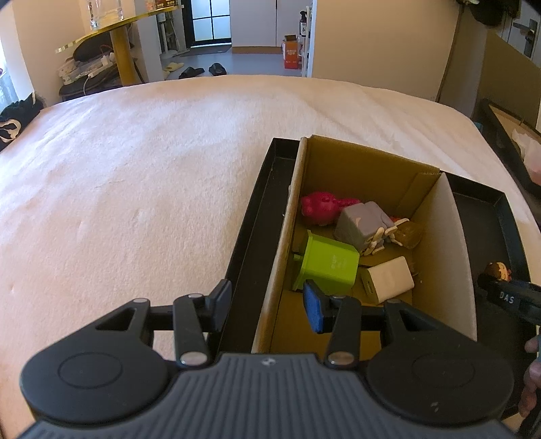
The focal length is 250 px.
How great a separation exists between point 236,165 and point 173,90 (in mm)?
386

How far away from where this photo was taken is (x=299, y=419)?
0.04 m

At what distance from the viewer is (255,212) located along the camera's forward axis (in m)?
0.27

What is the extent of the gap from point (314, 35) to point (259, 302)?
56.95 inches

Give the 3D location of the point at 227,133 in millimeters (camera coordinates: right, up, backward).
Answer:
(-68, 152, -393)

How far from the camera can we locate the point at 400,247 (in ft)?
0.79

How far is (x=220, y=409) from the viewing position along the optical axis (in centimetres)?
4.2

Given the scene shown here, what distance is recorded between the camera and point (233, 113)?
440 mm

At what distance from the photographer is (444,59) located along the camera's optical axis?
101.0 cm

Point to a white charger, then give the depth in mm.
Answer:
(388, 278), 206 mm

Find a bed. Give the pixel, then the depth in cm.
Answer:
(135,162), 35.4 cm

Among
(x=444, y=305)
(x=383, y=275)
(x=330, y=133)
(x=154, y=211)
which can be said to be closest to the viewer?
(x=444, y=305)

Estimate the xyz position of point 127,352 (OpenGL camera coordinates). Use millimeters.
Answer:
(-39, -35, -56)

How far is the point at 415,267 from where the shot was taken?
22.1 cm

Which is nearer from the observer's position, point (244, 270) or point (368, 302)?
point (368, 302)

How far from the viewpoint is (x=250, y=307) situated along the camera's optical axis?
0.21m

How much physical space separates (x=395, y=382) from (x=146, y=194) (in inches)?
13.10

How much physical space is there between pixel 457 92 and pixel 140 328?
169.9 cm

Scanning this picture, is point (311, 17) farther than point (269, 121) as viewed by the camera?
Yes

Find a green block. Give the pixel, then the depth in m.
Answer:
[326, 263], 0.189 m

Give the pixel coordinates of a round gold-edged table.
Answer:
[118, 26]

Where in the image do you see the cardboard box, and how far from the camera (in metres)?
(372, 162), 0.217 metres

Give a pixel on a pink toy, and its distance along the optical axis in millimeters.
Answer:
[321, 208], 235 millimeters
